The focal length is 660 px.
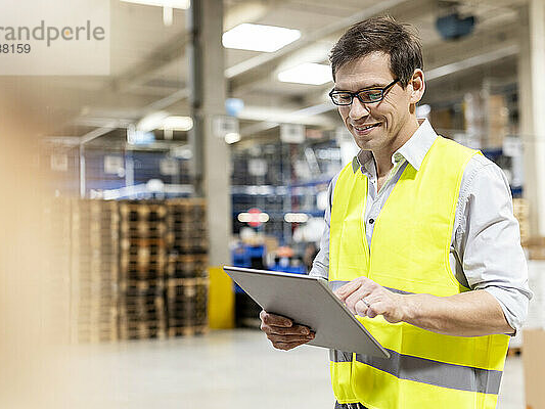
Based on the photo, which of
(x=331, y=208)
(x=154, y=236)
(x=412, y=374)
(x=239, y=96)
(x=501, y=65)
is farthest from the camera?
(x=501, y=65)

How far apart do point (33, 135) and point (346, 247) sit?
2.87 feet

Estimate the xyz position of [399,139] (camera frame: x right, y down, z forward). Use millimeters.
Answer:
(295, -151, 1540)

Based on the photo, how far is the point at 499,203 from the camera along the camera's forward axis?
1.36 metres

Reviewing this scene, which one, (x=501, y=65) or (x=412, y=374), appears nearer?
(x=412, y=374)

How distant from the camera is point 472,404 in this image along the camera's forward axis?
4.65 feet

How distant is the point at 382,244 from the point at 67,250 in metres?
1.01

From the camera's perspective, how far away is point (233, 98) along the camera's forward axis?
1162cm

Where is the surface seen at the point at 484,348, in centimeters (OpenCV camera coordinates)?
(46, 31, 143)

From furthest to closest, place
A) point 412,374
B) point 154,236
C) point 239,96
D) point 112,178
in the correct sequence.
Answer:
1. point 239,96
2. point 154,236
3. point 112,178
4. point 412,374

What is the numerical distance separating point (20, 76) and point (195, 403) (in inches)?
170

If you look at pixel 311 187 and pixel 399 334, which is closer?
pixel 399 334

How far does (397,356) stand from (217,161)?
30.3ft

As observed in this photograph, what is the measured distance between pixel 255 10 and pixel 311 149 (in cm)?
568

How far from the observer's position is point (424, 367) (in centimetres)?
144

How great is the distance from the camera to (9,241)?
66.7 inches

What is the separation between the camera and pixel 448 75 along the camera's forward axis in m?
14.7

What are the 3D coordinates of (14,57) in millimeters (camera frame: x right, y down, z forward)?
(-718, -409, 1831)

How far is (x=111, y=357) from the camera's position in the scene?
259 inches

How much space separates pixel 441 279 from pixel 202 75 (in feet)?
30.6

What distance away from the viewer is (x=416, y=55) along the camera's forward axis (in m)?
1.49

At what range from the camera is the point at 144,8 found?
179 inches

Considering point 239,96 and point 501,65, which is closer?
point 239,96
